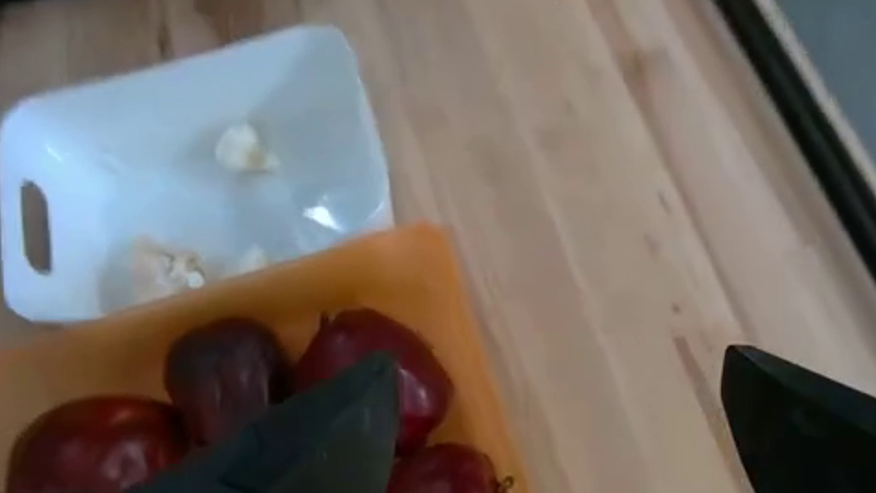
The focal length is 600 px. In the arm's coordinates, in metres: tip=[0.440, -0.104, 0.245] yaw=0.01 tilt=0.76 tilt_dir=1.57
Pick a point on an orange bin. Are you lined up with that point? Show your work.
Orange bin: pixel (388, 274)
Spot straight below the gripper: (537, 473)
Gap right in the picture ~ -0.085 m
Gap up in the picture ~ 0.106 m
Picture right, in the arm's axes = (cos(yaw), sin(yaw)) = (cos(0.01), sin(0.01)) = (1.000, 0.010)
Picture up, in the arm's axes = (-sin(yaw), cos(yaw)) = (-0.010, 1.000)
Move = gap right * picture right + gap up * picture up = -0.085 * (1.000, 0.010) + 0.106 * (-0.010, 1.000) = (-0.086, 0.105) m
Goal = tip + move = (0.440, -0.104) + (-0.086, 0.105) = (0.354, 0.001) m
Distance to move = sqrt((-0.086)**2 + 0.105**2) = 0.136 m
Lined up (within 0.02 m)? 0.136 >= 0.02, so no
